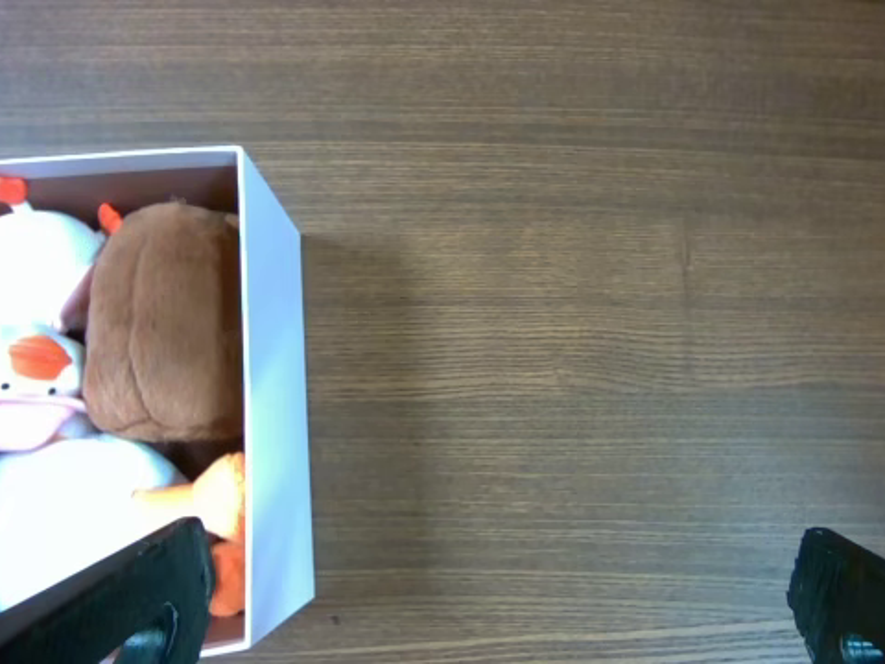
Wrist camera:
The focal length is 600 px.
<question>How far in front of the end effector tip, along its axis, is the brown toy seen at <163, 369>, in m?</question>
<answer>The brown toy seen at <163, 369> is 0.132 m ahead.</answer>
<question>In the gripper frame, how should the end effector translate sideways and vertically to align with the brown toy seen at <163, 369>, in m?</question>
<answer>The alignment correction needed for the brown toy seen at <163, 369> in gripper coordinates is 0.137 m left and 0.039 m down.</answer>
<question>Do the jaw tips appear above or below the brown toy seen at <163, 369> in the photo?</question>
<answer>The jaw tips appear below the brown toy seen at <163, 369> in the photo.</answer>
